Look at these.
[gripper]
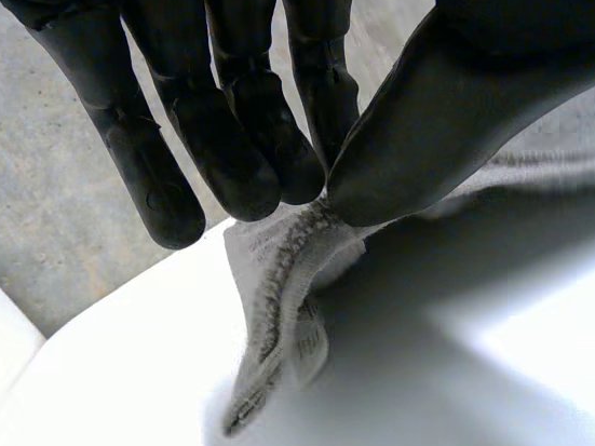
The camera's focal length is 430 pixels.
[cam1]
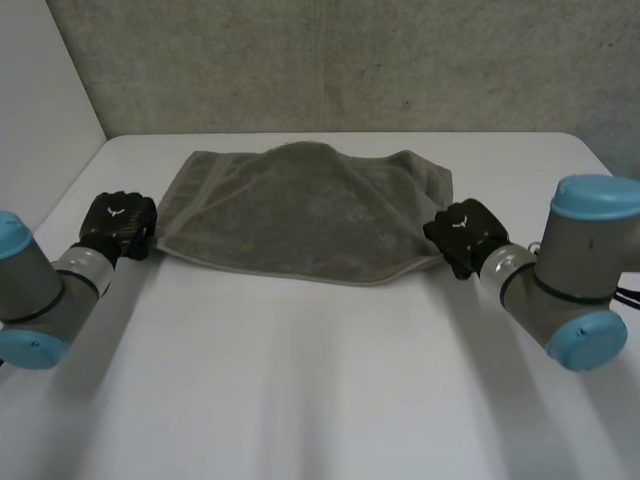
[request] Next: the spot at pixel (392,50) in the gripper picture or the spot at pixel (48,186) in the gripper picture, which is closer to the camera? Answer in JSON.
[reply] {"result": "spot at pixel (48,186) in the gripper picture"}
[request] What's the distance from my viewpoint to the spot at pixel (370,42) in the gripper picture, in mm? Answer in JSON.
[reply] {"result_mm": 601}
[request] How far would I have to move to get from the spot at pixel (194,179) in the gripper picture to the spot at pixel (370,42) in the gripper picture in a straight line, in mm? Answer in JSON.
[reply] {"result_mm": 311}
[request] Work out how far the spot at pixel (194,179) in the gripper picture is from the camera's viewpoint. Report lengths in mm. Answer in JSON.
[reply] {"result_mm": 559}
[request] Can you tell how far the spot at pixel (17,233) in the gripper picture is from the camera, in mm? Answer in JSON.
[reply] {"result_mm": 509}
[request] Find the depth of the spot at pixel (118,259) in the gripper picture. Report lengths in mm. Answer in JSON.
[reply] {"result_mm": 545}
